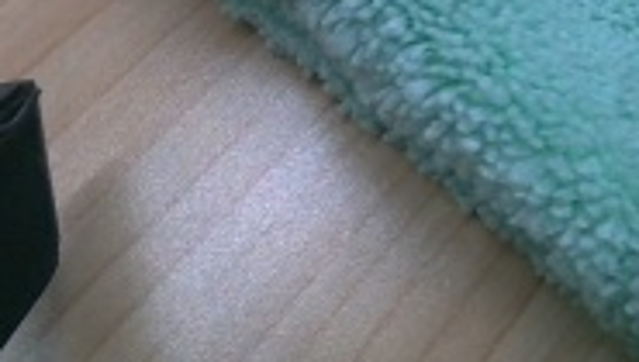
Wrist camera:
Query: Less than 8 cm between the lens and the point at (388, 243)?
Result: No.
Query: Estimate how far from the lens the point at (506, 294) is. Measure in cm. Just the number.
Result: 10.1
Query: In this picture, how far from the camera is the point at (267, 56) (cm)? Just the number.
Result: 11.2
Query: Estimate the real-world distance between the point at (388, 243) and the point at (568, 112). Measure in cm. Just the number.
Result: 3.2
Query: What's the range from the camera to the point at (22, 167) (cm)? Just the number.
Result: 8.3
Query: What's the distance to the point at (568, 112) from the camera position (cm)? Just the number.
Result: 8.4
